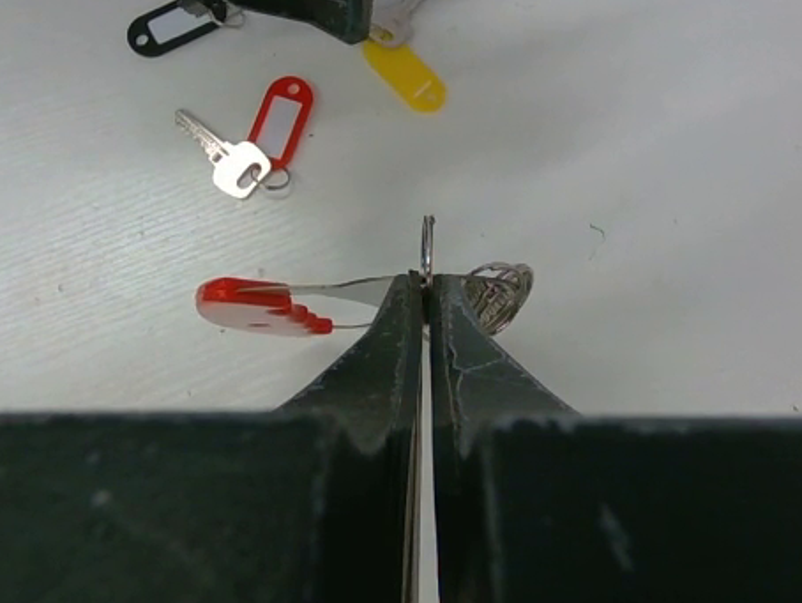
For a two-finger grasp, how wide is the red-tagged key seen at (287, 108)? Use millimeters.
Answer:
22 mm
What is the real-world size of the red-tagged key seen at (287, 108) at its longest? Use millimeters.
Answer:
40 mm
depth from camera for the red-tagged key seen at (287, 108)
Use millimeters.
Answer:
325 mm
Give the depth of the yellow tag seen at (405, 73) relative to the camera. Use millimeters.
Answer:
340 mm
